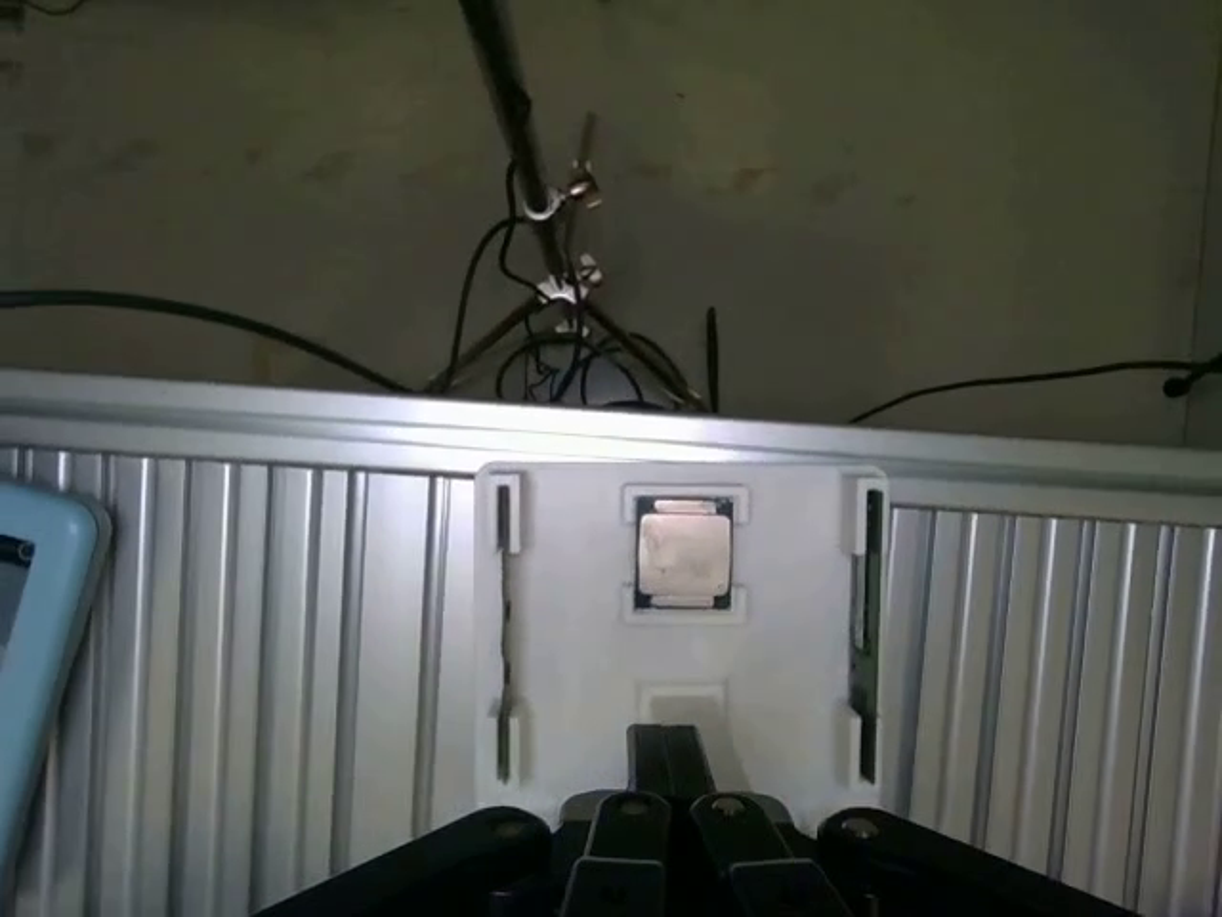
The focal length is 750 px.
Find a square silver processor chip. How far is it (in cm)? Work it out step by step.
Pixel: (684, 535)
Edge pixels: (683, 607), (685, 500)
Span in the image = √((685 − 683)² + (607 − 500)²) = 107 px
True span ≈ 5.0 cm
Depth = focal length × true span ÷ span in the image = 750 × 5.0 ÷ 107 = 35.0 cm
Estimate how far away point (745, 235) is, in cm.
122.7
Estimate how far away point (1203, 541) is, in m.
0.374
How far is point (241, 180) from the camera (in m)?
1.209
